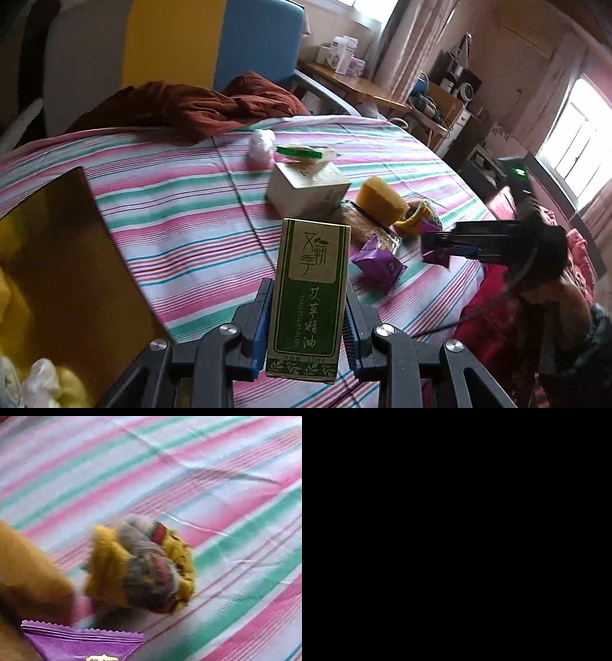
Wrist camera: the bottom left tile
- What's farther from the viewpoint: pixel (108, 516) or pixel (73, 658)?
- Probably pixel (108, 516).
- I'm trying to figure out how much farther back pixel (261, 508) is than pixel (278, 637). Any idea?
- Depth difference is 2.8 inches.
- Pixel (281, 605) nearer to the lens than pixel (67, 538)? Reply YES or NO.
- YES
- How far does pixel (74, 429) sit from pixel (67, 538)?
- Roughly 7.5 inches.
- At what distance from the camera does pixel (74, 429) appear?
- The depth is 12.8 inches.
